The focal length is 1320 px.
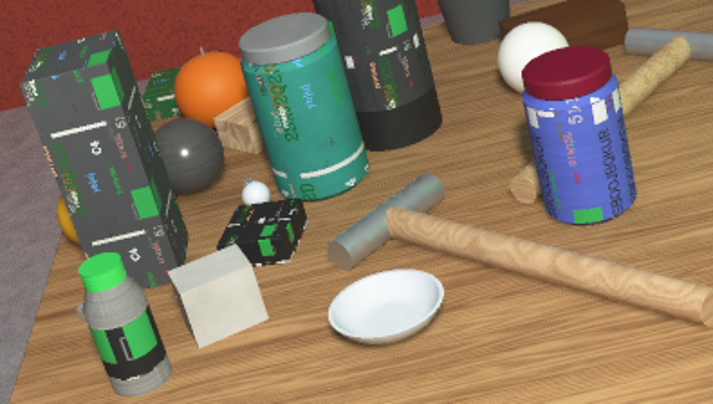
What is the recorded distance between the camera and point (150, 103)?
136.8cm

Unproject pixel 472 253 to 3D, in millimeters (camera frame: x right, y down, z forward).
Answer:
(84, 38, 966)

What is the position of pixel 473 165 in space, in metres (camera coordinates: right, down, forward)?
(0.100, -0.032, 1.118)

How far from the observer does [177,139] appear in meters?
1.157

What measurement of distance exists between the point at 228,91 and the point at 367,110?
175 millimetres

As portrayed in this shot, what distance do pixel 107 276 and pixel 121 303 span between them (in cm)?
2.2

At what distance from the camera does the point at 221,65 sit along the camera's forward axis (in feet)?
4.199

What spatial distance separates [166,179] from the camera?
1092mm

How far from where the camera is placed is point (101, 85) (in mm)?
983

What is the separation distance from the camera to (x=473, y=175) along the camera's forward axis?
3.613 feet

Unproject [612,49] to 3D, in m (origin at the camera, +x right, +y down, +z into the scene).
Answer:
(0.246, -0.146, 1.257)

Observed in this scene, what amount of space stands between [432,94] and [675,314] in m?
0.398

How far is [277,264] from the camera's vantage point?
1.050 m

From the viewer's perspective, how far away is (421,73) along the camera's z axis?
3.822 ft

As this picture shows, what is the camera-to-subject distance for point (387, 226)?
102.4cm
